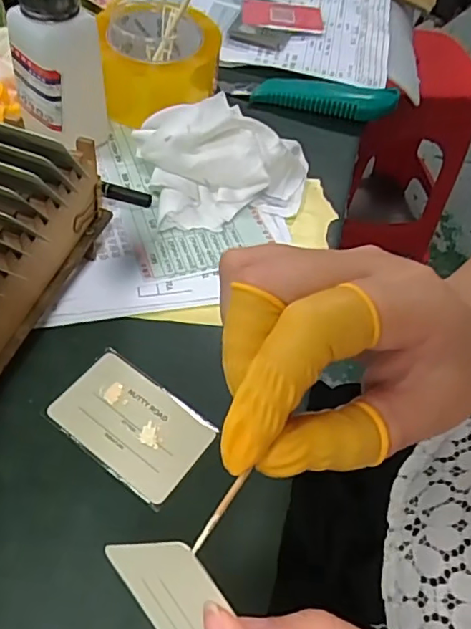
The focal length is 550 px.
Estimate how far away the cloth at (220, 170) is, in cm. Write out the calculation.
Endpoints: (138, 156), (305, 156)
Actual size ≈ 12.4 cm
Size in pixels = 305 - 138 = 167 px
Distance from the camera = focal length · actual size / size in pixels = 550 · 12.4 / 167 = 40.8 cm
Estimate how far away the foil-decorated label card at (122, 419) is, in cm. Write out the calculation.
Endpoints: (75, 380), (188, 472)
Actual size ≈ 8.3 cm
Size in pixels = √((188 - 75)² + (472 - 380)²) = 146 px
Distance from the camera = focal length · actual size / size in pixels = 550 · 8.3 / 146 = 31.3 cm
